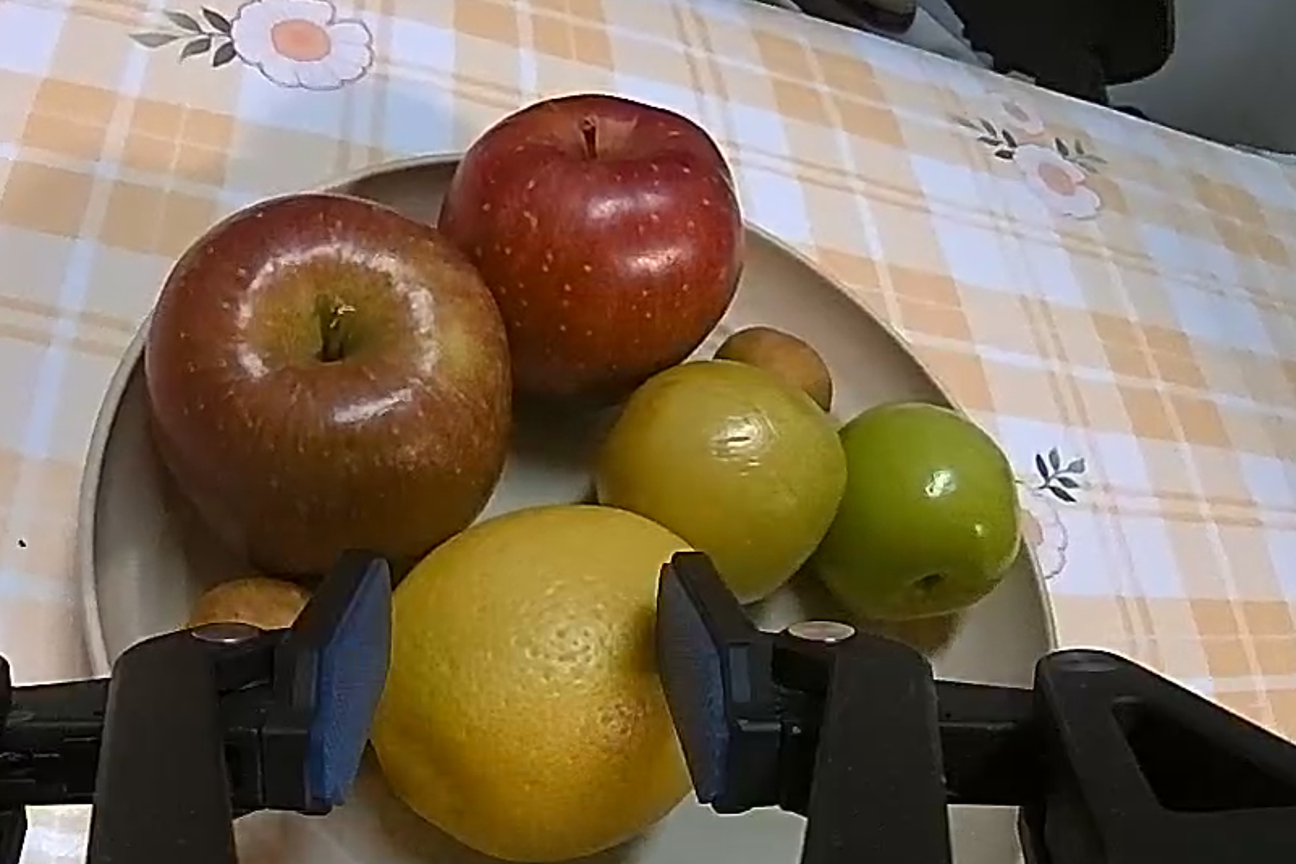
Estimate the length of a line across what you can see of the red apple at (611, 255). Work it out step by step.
Real size: about 5.8 cm
Opposite edges: (540, 104), (664, 368)
Size in the image = sqrt((664 - 540)^2 + (368 - 104)^2) = 292 px
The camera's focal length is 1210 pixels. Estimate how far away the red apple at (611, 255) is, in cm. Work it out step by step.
Depth = focal length * real size / size in the image = 1210 * 5.8 / 292 = 24.0 cm
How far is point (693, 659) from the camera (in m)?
0.129
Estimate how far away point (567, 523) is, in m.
0.183
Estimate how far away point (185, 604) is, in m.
0.196
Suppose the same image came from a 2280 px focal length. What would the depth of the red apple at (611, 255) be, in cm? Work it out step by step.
Depth = focal length * real size / size in the image = 2280 * 5.8 / 292 = 45.3 cm
